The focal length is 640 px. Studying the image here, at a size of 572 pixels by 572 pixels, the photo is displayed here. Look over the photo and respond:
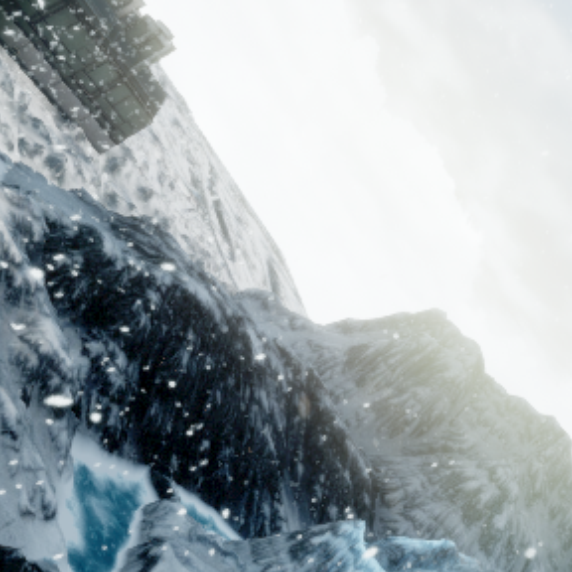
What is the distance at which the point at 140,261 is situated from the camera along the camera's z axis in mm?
16630

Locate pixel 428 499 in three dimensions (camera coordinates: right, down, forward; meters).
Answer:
(6.21, 8.62, 28.42)

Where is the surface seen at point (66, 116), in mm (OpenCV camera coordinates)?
(-8175, -6660, 24996)

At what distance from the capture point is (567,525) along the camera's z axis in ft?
115

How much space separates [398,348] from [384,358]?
3.37 ft

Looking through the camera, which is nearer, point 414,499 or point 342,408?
point 414,499

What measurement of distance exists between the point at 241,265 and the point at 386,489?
915 inches

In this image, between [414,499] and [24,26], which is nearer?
[24,26]

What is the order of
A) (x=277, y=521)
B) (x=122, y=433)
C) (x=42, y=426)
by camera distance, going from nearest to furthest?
(x=42, y=426)
(x=122, y=433)
(x=277, y=521)

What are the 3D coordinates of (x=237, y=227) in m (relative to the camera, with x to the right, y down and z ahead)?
(-3.68, -5.26, 54.20)

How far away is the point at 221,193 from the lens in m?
54.8

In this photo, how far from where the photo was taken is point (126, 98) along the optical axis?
25453 millimetres

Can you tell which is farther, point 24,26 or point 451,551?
point 24,26

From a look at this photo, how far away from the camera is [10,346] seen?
1110 centimetres

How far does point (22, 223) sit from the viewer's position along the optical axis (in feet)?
44.0

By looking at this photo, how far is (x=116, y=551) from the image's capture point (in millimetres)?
12347

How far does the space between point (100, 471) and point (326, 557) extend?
4.52 metres

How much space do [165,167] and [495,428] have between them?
23.9 m

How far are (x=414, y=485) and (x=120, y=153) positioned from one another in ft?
64.1

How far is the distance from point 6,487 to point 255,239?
174 feet

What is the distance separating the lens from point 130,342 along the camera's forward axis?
15.2 meters

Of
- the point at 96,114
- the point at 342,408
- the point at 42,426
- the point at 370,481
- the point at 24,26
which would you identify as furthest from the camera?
the point at 342,408

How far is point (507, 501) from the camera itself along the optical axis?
28.9m
